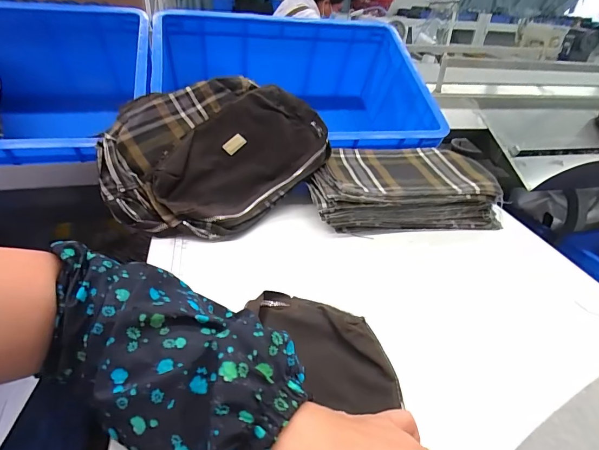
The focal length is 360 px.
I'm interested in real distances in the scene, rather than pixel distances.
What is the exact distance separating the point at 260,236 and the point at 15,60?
0.637 meters

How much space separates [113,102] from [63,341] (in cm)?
64.4

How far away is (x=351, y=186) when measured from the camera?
490 millimetres

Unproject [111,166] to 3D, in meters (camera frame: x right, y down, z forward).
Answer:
(-0.242, -0.075, 0.460)

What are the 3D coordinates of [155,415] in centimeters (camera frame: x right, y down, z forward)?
(-8.3, 11.0, 20.7)

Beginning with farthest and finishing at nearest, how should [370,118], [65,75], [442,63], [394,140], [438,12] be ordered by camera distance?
[438,12] > [442,63] > [370,118] > [65,75] > [394,140]

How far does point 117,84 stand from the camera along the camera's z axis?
73.4 centimetres

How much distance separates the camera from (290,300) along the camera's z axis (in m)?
0.376

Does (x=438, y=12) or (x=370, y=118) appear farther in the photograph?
(x=438, y=12)

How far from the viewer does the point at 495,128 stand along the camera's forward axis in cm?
102.3

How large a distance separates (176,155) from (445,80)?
0.878 meters

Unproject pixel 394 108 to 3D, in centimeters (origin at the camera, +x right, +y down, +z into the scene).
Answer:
(22.5, -27.6, 84.3)

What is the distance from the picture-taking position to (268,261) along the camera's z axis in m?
0.494

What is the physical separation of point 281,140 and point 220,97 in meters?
0.112

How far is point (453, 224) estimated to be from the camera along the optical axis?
518 millimetres

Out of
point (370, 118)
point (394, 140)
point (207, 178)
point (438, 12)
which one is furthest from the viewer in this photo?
point (438, 12)

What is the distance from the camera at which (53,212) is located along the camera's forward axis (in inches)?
23.54

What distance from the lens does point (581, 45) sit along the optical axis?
1997 millimetres

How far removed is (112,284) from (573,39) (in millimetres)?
2673

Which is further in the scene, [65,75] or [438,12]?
[438,12]

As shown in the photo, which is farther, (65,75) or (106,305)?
(65,75)

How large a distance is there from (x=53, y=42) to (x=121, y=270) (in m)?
0.664

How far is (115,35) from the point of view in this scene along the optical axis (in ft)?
2.267
